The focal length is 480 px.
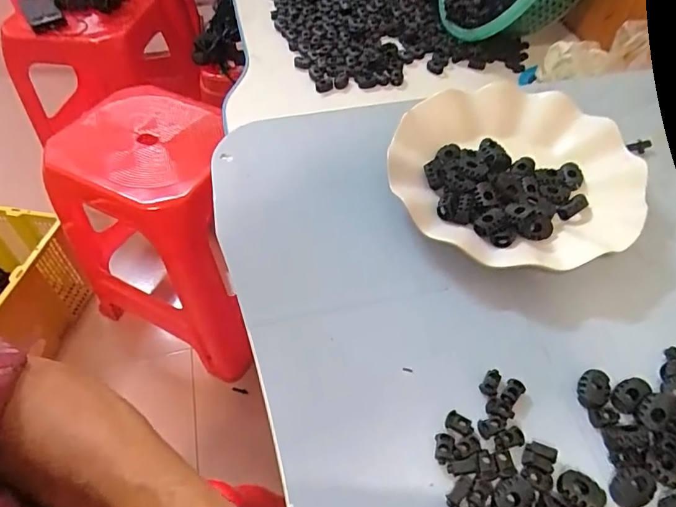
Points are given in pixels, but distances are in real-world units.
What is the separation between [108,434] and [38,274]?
3.232 ft

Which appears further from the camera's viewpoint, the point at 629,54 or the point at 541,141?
the point at 629,54

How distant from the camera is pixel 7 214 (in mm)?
1083

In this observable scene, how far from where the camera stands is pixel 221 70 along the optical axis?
98.8cm

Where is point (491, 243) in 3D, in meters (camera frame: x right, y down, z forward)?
(0.105, -0.007, 0.324)

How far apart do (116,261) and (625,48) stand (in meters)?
1.14

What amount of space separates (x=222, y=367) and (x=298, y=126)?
730 mm

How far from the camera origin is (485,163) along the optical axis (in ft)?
1.16

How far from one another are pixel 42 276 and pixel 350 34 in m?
0.89

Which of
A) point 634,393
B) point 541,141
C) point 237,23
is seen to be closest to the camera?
point 634,393

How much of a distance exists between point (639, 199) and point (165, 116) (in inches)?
31.59

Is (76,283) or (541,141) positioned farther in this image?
(76,283)

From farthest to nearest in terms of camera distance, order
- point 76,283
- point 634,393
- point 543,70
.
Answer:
point 76,283 > point 543,70 > point 634,393

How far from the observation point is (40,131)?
141.0 centimetres

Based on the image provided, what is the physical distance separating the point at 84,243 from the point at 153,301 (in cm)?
25.5

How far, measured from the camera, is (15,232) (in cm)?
112.2

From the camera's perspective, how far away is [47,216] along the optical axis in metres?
1.06

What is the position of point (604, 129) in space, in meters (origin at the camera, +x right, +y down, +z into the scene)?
(0.205, -0.096, 0.365)

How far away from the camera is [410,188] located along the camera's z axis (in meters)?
0.35

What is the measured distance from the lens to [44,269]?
1.07 meters

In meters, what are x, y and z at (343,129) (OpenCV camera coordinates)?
(0.005, -0.110, 0.421)

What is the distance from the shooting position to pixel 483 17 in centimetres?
54.4
